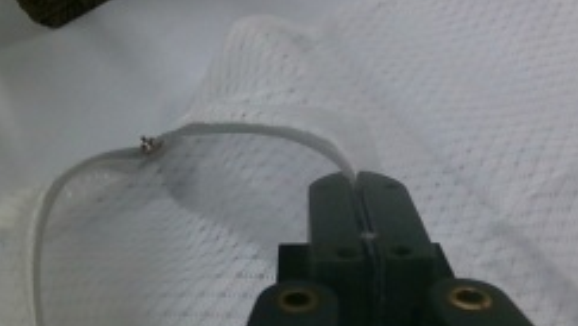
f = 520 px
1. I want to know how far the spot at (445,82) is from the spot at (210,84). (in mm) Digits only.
110
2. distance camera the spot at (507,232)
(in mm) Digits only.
185
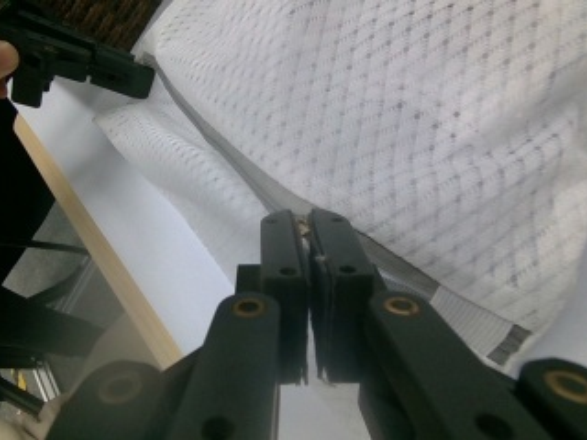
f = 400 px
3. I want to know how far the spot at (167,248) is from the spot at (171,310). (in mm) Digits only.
42
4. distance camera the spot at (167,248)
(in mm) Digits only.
257
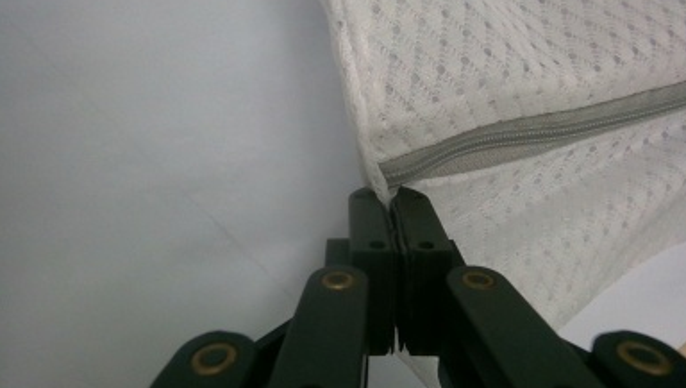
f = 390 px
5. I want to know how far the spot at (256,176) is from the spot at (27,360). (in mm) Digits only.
77
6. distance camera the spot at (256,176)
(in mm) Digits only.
125
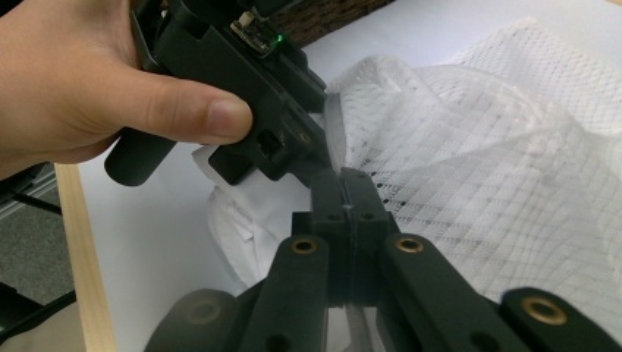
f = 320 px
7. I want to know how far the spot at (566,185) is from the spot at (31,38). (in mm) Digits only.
278
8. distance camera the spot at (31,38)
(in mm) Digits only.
114
